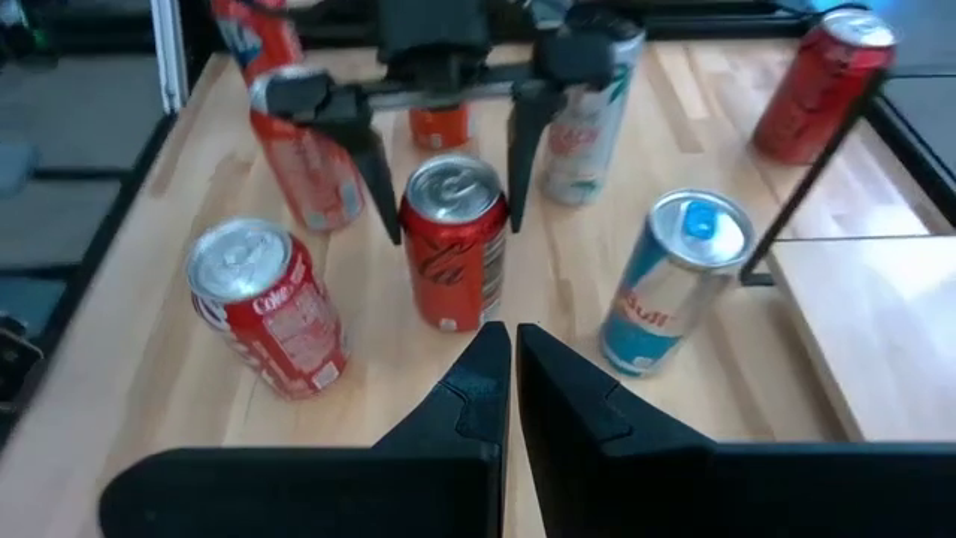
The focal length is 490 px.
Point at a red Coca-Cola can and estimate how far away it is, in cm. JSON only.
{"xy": [260, 296], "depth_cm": 24.0}
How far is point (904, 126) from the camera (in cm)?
46.9
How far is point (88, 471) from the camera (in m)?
0.303
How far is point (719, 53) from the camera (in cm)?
57.9
